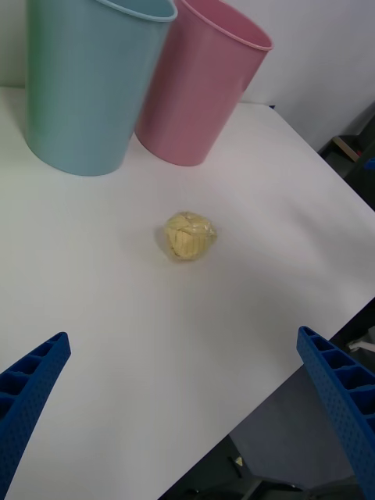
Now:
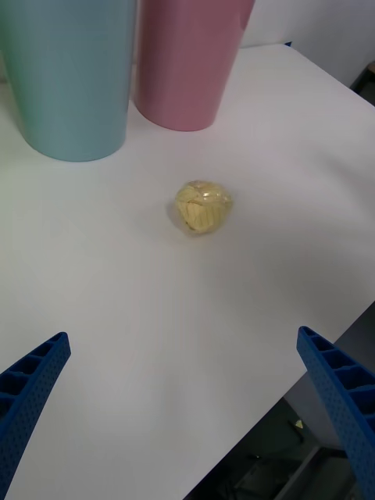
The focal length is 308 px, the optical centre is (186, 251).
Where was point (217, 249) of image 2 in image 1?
[196, 277]
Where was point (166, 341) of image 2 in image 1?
[143, 356]
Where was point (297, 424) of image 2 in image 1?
[237, 461]
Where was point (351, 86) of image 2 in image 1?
[319, 151]
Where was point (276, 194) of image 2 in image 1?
[252, 235]
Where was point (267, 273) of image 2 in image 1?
[238, 304]
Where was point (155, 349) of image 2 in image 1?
[132, 362]
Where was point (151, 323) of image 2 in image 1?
[130, 337]
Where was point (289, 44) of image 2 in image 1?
[273, 107]
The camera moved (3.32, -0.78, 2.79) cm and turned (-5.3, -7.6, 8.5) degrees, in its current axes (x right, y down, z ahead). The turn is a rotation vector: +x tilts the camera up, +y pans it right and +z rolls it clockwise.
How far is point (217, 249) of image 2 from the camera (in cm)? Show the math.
Same point in image 1: (196, 277)
Lens distortion: small
Without the rotation = (196, 277) rotated by (5.3, 7.6, -8.5) degrees = (239, 244)
Shift in x = 239 - 217 = 22 px
Pixels from centre = 239 - 186 = 53 px
Depth = (focal length × move right - pixels from centre × move ahead) / shift = (308 × 3.32 - 53 × 2.79) / 22 = (1022.56 - 147.87) / 22 = 874.69 / 22 = 39.8 cm
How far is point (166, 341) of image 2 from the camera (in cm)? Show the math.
Same point in image 1: (143, 356)
Lens distortion: small
Without the rotation = (143, 356) rotated by (5.3, 7.6, -8.5) degrees = (198, 327)
Shift in x = 198 - 166 = 32 px
Pixels from centre = 198 - 186 = 12 px
Depth = (focal length × move right - pixels from centre × move ahead) / shift = (308 × 3.32 - 12 × 2.79) / 32 = (1022.56 - 33.48) / 32 = 989.08 / 32 = 30.9 cm
